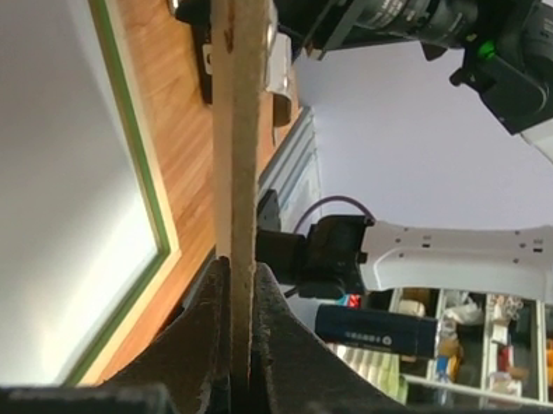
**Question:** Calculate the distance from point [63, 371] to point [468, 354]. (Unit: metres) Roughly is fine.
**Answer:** 4.71

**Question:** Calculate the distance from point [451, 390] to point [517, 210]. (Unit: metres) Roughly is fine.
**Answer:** 3.75

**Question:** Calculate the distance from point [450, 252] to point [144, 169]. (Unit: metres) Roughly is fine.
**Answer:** 0.32

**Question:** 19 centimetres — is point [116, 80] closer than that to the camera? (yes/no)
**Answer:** No.

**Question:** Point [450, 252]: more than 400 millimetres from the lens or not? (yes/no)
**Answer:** Yes.

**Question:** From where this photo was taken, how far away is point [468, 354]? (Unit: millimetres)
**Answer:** 4720

